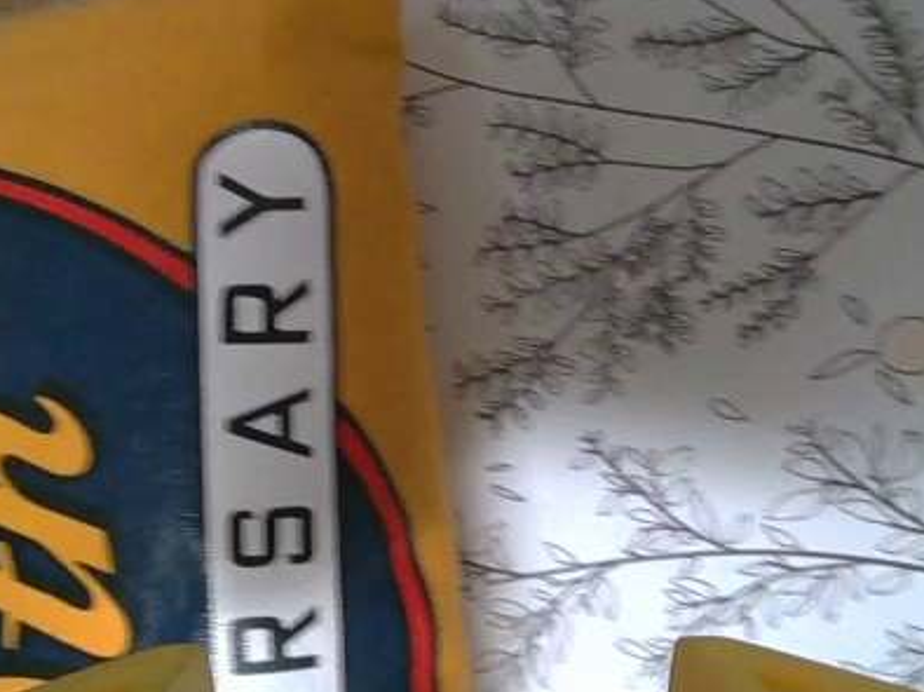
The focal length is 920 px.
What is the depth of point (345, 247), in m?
0.125
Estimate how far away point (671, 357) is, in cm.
14.4
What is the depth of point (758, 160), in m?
0.138
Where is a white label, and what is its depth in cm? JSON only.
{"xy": [266, 277], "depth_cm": 12.2}
